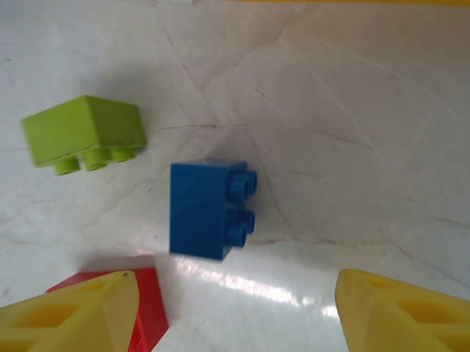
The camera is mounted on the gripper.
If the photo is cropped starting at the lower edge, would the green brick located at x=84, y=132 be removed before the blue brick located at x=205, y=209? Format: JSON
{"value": "no"}

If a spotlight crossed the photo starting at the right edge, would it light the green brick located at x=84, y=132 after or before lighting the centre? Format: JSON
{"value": "after"}

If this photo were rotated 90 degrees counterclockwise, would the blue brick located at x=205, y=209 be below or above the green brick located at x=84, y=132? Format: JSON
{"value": "above"}

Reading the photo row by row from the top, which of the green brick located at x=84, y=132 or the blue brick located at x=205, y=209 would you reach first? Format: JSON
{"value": "the green brick"}

